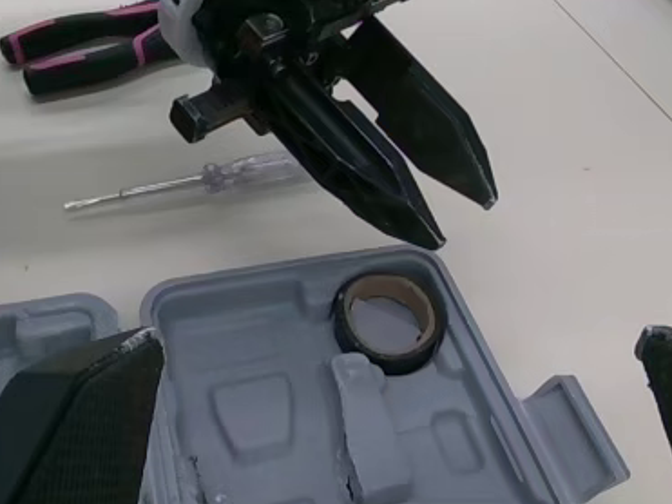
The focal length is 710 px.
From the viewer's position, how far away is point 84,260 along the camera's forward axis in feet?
0.978

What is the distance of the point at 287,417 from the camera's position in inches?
9.68

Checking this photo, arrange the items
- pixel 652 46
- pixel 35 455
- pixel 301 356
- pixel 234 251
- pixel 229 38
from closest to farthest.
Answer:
pixel 35 455 < pixel 229 38 < pixel 301 356 < pixel 234 251 < pixel 652 46

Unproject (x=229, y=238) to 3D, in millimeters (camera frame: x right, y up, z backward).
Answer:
(-47, 6, -315)

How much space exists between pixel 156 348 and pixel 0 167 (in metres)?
0.271

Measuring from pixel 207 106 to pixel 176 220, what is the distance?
103mm

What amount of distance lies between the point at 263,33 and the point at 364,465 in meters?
0.138

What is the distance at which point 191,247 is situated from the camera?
308 millimetres

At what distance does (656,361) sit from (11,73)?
0.376 metres

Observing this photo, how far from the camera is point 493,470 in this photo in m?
0.238

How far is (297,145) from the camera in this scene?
0.790 ft

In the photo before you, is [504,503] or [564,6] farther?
[564,6]

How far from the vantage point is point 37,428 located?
0.067m

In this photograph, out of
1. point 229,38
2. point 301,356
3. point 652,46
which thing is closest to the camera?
point 229,38

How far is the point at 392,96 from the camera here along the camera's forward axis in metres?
0.252

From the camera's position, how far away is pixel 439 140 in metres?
0.246

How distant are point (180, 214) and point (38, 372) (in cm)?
24.9

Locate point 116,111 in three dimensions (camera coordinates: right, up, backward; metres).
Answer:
(-0.112, 0.072, -0.368)

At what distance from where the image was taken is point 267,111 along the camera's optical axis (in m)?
0.240

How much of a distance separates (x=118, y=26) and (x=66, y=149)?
93 mm

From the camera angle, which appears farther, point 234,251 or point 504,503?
point 234,251

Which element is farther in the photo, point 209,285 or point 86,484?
point 209,285

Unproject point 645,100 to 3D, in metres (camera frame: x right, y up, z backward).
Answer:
(0.190, 0.093, -0.433)
